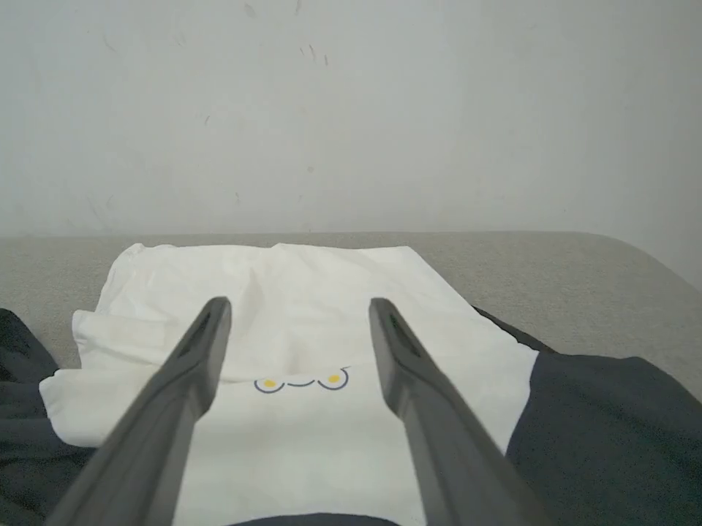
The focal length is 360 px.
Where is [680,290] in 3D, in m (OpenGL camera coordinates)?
(0.329, -0.027, -0.394)

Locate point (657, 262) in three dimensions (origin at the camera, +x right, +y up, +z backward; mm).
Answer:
(347, 0, -448)

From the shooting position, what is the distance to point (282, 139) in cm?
52.9

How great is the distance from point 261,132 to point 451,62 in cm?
27.4

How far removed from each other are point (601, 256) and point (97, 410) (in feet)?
1.711

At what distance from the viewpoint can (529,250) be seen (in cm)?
45.4

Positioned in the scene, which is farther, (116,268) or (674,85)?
(674,85)

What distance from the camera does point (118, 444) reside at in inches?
2.33

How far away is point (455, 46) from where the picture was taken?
18.76 inches

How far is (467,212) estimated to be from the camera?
62.6cm

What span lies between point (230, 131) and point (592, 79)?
0.503 meters

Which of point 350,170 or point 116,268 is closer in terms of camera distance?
point 116,268

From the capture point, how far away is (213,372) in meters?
0.084

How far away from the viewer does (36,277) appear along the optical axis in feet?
1.144

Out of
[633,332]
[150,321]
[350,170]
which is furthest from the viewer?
[350,170]

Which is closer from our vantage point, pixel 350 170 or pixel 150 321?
pixel 150 321

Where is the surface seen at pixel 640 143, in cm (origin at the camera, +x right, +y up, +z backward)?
(42.6, 17.7, -57.4)

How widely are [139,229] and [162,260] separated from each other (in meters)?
0.303

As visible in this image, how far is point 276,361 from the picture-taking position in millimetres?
260

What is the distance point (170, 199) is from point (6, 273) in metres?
0.263

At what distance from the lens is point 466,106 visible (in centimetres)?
52.3

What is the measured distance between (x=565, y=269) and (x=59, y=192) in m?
0.748

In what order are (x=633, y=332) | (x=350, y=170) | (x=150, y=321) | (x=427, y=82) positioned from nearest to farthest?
(x=150, y=321) → (x=633, y=332) → (x=427, y=82) → (x=350, y=170)
